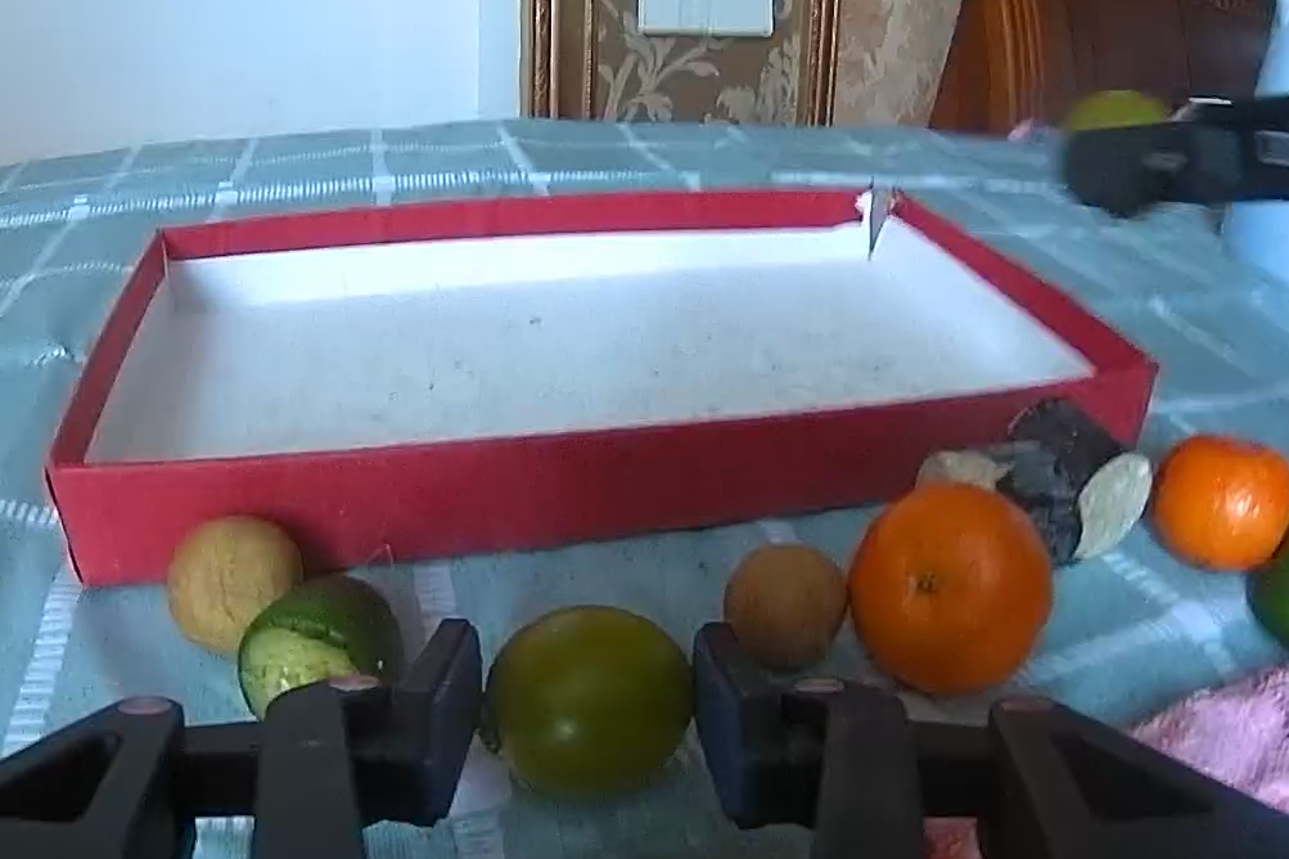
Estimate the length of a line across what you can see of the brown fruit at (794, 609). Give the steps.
Real span ≈ 2.6 cm
Edges: (725, 586), (842, 625)
Span in pixels = √((842 − 725)² + (625 − 586)²) = 123 px
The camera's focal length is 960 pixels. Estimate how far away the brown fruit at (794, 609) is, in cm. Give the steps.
Depth = focal length × real span ÷ span in pixels = 960 × 2.6 ÷ 123 = 20.3 cm
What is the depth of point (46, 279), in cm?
38.5
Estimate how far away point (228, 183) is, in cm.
53.4
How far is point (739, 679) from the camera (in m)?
0.114
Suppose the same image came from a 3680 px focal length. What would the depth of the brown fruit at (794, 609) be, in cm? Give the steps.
Depth = focal length × real span ÷ span in pixels = 3680 × 2.6 ÷ 123 = 77.8 cm
